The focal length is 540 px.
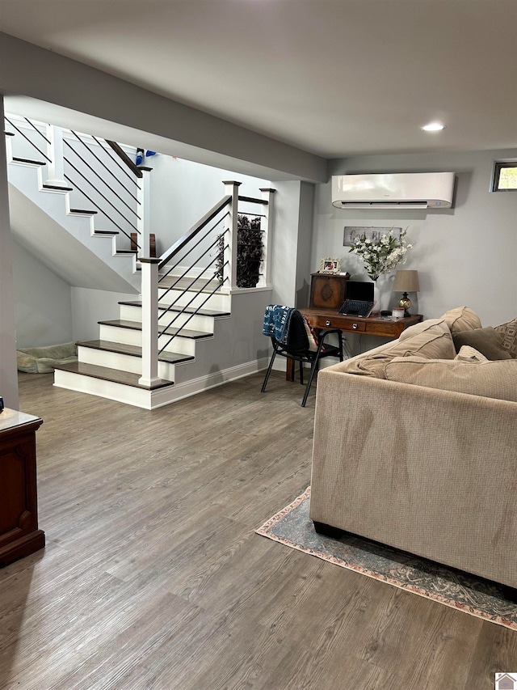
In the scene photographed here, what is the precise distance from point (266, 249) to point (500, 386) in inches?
157

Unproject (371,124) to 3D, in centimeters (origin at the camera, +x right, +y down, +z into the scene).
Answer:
(85, -164, 402)

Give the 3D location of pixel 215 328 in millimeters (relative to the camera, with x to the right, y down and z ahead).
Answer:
(-409, -153, 5102)

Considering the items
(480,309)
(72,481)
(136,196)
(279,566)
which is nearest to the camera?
(279,566)

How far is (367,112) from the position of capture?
3.67 m

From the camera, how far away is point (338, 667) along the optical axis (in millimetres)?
1790

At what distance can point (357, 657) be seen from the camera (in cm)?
184

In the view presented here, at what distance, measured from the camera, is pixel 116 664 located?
1765 mm

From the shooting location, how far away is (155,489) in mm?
3020

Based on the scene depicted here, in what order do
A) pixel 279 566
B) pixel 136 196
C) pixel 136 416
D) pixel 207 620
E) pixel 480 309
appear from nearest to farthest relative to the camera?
pixel 207 620 < pixel 279 566 < pixel 136 416 < pixel 480 309 < pixel 136 196

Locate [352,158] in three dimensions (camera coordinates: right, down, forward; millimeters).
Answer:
(979, -1940, 5609)

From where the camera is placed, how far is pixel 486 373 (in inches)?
85.7

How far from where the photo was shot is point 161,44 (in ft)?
8.64

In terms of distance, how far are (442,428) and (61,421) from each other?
9.63ft

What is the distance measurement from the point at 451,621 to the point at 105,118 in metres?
3.12

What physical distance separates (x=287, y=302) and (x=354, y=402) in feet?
11.8

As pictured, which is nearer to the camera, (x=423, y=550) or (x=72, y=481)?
(x=423, y=550)

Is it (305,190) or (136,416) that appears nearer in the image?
(136,416)

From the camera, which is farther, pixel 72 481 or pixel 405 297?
pixel 405 297

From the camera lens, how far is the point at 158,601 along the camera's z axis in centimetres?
208

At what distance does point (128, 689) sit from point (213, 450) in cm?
199

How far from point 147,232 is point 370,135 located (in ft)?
8.08

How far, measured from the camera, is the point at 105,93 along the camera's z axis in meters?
3.18
